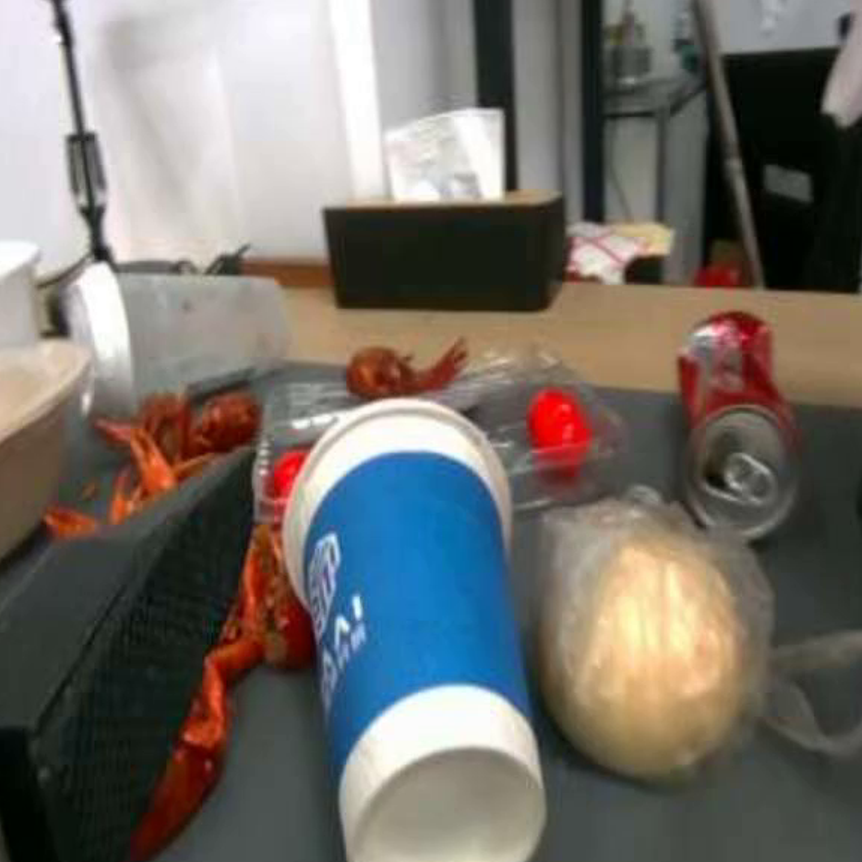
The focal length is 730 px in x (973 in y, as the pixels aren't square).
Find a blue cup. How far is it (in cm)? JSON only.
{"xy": [416, 622], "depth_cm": 21.8}
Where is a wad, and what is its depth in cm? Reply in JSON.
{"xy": [649, 640], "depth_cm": 24.3}
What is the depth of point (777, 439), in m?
0.347
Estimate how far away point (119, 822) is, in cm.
7.9
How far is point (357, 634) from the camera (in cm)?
22.4
